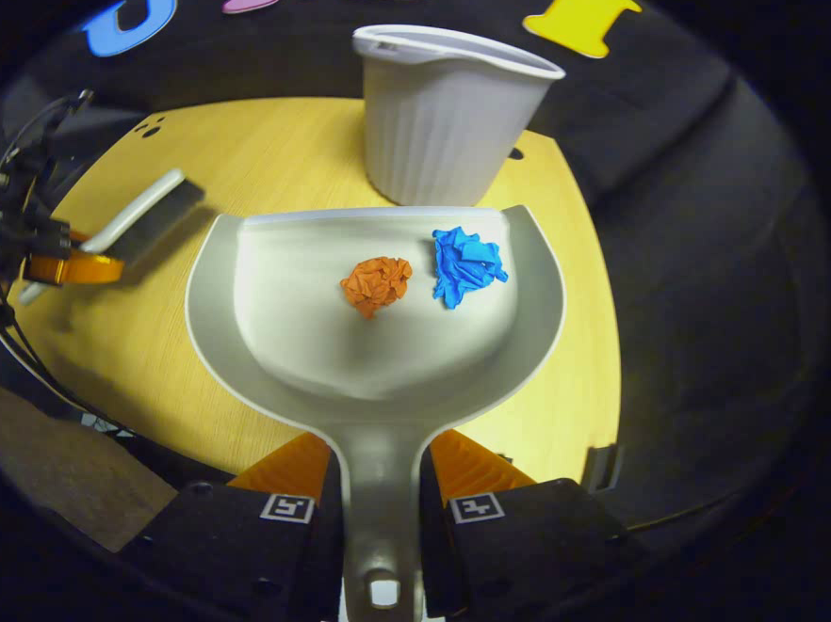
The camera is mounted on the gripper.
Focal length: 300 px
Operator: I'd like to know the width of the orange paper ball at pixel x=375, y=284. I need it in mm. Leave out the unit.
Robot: 46
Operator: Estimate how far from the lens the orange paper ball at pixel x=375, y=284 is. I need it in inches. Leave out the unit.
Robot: 7.2
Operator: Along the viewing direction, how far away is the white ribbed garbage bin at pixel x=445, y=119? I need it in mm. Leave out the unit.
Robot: 193
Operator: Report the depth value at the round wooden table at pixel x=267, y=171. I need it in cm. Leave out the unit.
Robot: 33.5
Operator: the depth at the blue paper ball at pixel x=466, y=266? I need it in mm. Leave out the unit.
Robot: 177
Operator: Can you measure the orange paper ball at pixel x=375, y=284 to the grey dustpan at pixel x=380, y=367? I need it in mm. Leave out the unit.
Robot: 56
